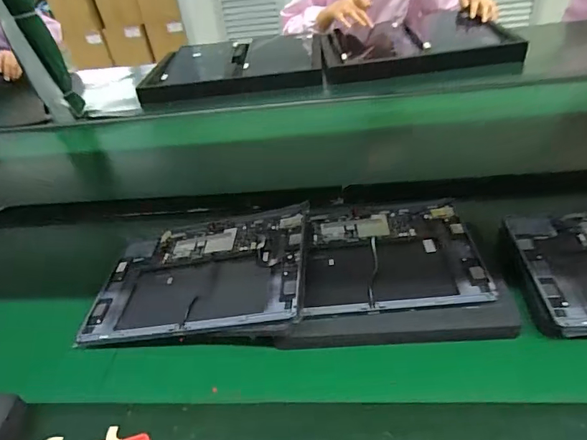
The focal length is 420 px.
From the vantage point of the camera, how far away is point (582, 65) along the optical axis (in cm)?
116.6

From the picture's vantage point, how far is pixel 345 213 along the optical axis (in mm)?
558

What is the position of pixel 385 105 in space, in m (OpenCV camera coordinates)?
(0.296, -0.368, 1.364)

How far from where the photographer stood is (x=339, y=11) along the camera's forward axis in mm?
1048

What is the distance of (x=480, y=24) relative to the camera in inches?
40.45

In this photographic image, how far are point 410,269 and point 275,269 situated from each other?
0.152 m

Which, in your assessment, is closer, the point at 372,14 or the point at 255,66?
the point at 255,66

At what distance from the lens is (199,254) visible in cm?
52.4

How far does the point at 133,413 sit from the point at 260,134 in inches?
36.96

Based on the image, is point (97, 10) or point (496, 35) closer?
point (496, 35)

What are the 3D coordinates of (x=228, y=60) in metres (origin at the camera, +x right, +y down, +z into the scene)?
(-0.160, -0.394, 1.049)

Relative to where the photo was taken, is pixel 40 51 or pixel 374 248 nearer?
pixel 374 248

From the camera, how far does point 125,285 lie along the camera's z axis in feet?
1.691

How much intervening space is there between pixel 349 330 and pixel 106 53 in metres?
2.567

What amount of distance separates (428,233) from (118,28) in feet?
8.054

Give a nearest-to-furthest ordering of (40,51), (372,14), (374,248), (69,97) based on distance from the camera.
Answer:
(374,248) < (40,51) < (69,97) < (372,14)

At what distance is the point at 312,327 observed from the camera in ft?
1.434

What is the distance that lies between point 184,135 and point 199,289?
0.762 meters

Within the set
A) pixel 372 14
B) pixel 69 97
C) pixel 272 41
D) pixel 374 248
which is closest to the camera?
pixel 374 248

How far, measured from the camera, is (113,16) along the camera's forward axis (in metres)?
2.370

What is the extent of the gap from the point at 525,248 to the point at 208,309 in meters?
0.354

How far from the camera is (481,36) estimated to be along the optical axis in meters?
1.005

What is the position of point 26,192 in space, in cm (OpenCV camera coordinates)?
(-86.8, -9.0, 138.2)
